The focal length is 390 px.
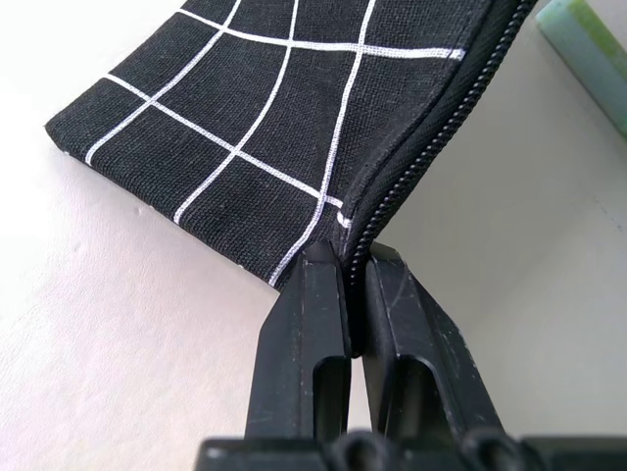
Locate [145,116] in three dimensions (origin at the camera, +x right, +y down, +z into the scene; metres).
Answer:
(-0.058, -0.042, 0.133)

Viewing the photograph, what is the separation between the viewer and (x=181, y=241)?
0.136 m

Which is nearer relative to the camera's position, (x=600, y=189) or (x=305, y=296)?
(x=305, y=296)

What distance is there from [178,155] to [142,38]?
2.26 inches

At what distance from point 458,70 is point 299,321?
0.062m

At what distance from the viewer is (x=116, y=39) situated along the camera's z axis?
0.482 feet

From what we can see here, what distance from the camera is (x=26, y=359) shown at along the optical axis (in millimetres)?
116

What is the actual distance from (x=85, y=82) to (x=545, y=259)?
190 mm

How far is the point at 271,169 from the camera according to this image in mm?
121

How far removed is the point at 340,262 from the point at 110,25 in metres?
0.138

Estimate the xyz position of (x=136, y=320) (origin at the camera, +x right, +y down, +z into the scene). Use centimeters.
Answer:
(-5.8, 2.7, 12.7)

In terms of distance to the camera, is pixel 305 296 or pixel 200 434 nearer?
pixel 305 296

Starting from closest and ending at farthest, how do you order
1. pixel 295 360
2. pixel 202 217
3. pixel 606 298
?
pixel 295 360 → pixel 202 217 → pixel 606 298

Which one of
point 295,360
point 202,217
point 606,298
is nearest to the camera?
point 295,360

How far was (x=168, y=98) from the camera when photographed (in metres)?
0.136

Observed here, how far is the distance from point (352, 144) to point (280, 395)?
0.072 metres

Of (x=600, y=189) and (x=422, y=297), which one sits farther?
(x=600, y=189)

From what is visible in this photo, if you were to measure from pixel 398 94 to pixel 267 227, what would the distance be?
0.052 meters

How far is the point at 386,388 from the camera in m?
0.063

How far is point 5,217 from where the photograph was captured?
124 millimetres

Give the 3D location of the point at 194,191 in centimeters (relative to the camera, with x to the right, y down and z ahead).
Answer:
(-3.8, -1.5, 12.5)

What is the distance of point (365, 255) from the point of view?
0.270 feet

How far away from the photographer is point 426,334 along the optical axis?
6.4 centimetres
